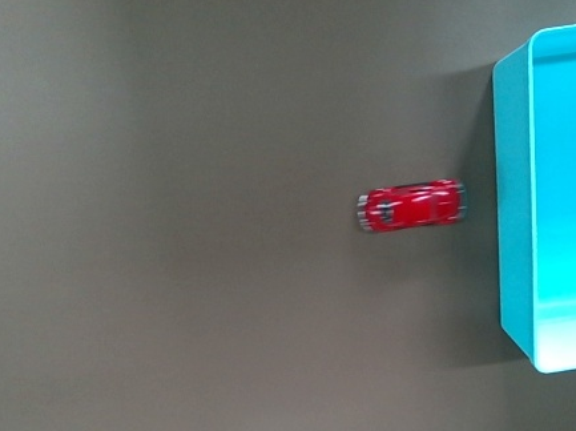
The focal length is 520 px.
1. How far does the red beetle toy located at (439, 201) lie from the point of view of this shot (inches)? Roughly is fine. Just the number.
22
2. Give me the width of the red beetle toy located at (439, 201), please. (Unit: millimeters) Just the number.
44
